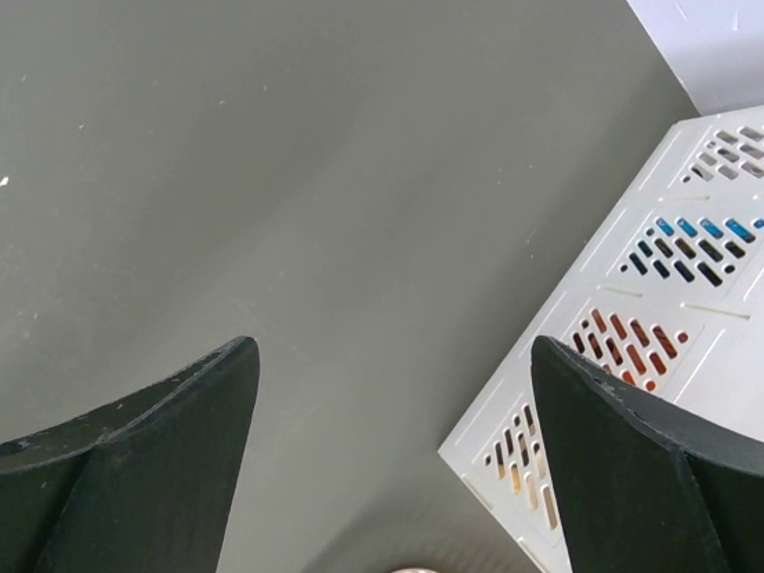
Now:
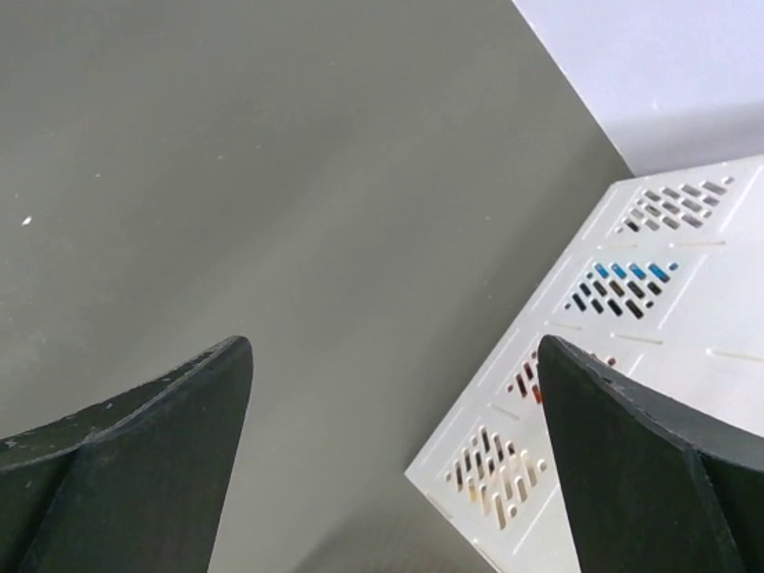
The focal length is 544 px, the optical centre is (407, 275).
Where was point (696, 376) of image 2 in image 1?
out of view
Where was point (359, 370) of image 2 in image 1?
[387, 341]
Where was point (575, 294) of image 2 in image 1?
[633, 254]
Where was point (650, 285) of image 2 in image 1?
[728, 245]
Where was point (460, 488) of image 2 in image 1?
[502, 474]
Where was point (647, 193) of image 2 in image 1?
[720, 135]
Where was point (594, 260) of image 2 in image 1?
[655, 214]
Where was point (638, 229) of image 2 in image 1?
[711, 178]
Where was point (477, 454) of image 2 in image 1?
[520, 437]
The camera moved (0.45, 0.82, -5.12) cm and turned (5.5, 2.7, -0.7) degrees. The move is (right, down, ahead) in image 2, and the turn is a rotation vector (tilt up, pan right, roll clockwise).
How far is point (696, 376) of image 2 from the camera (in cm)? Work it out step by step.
Match in image 1: out of view, so can't triangulate
Depth by eye ≈ 29.3 cm
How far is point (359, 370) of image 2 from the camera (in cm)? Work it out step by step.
Match in image 1: (387, 341)
Lens distortion: small
With the camera's turn undone = (387, 341) rotated by (-5.5, -2.7, 0.7) degrees = (360, 395)
Disparity in y = 395 − 370 = 25 px
Pixels from centre = 395 − 275 = 120 px
Depth = (focal length × move down − pixels from centre × move ahead) / disparity = (544 × 0.82 − 120 × (-5.12)) / 25 = (446.08 − (-614.4)) / 25 = 1060.48 / 25 = 42.4 cm
